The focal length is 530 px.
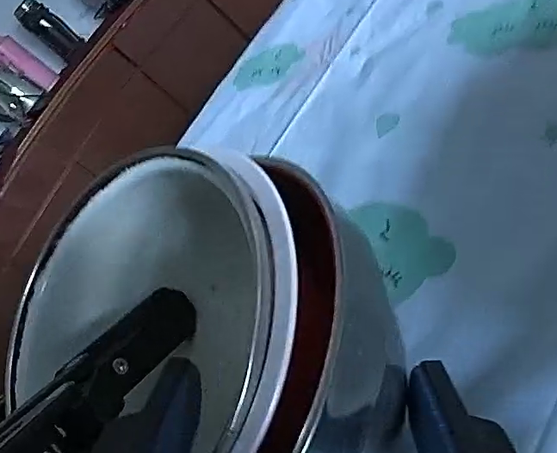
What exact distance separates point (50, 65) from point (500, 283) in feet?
6.895

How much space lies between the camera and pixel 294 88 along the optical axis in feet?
0.982

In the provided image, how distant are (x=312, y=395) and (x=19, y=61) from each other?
6.666 feet

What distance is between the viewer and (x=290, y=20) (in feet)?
1.217

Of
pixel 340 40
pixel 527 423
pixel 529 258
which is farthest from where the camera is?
pixel 340 40

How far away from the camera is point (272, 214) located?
0.376 feet

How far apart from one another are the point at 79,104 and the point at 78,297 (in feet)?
5.596

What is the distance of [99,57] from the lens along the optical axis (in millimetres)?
1704

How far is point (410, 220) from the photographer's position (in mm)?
178

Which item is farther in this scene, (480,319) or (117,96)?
(117,96)

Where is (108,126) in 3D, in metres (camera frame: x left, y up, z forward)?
(0.595, 0.351, 1.768)

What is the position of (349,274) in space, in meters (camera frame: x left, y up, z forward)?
(-0.015, -0.010, 0.107)

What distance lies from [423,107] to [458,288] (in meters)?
0.090

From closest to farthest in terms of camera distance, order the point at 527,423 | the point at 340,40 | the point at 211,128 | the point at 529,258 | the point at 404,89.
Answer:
the point at 527,423 < the point at 529,258 < the point at 404,89 < the point at 340,40 < the point at 211,128

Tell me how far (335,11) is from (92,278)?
247 millimetres

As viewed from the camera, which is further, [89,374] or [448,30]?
[448,30]

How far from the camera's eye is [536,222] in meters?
0.141

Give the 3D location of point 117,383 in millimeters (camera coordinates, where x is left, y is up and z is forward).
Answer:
(44, -43, 136)

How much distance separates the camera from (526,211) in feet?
0.478

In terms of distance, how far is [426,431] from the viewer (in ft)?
0.320

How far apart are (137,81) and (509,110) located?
5.887 ft

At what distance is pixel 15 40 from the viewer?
1835 millimetres

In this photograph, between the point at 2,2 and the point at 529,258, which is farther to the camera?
the point at 2,2
